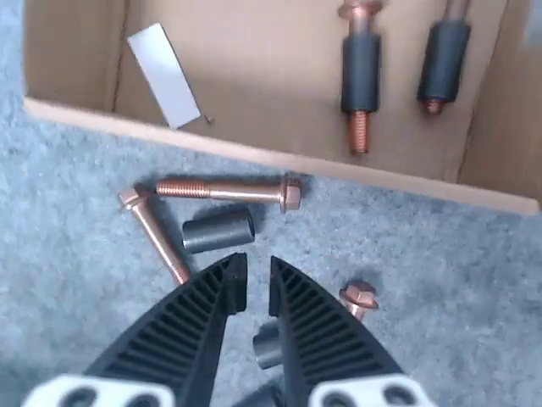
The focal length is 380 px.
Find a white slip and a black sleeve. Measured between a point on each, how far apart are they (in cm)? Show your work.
White slip: pixel (165, 75), depth ≈ 19.4 cm
Black sleeve: pixel (218, 231), depth ≈ 18.9 cm
Gap across the image ≈ 8.3 cm
Depth gap = 19.4 − 18.9 = 0.5 cm
Straight-line distance = √(gap across the image² + depth gap²) = √(8.3² + 0.5²) = 8.3 cm
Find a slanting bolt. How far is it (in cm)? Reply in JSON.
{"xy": [157, 238], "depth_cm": 19.6}
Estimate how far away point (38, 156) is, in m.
0.205
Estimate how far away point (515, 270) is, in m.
0.200
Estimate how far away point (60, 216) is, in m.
0.208
